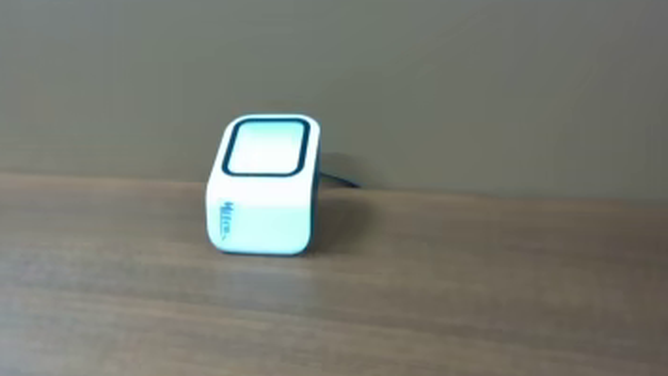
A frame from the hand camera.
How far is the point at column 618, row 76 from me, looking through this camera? 57 centimetres from the camera.
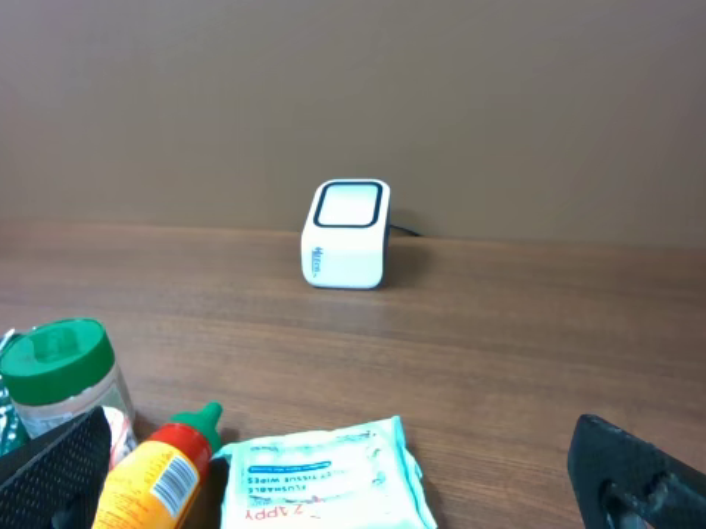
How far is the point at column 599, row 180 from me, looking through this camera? 56 centimetres from the camera.
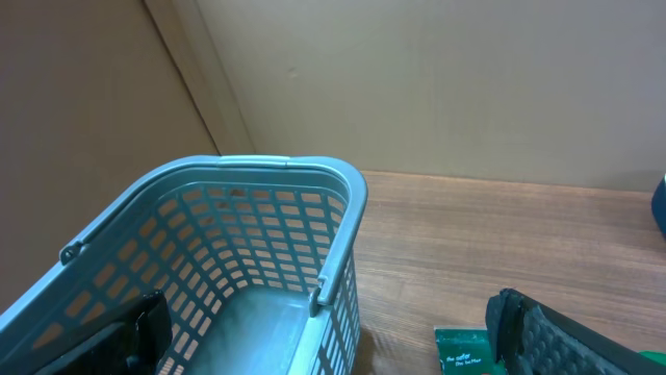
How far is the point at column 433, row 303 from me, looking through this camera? 52 centimetres from the camera.
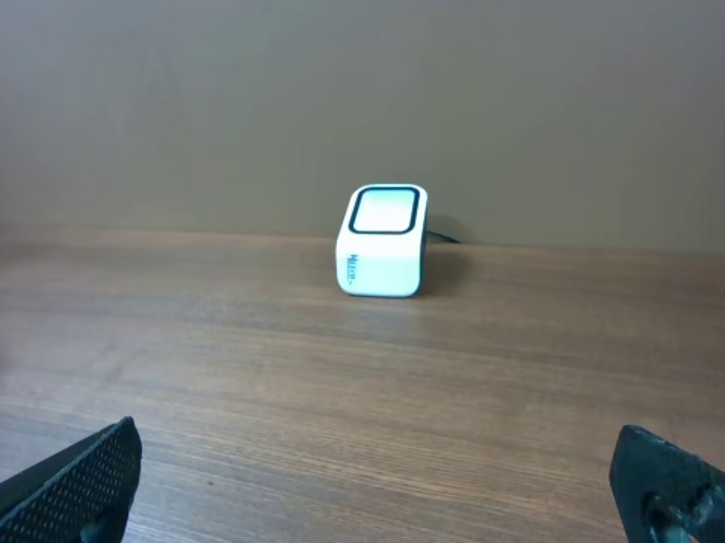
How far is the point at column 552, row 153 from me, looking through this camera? 55 centimetres from the camera.
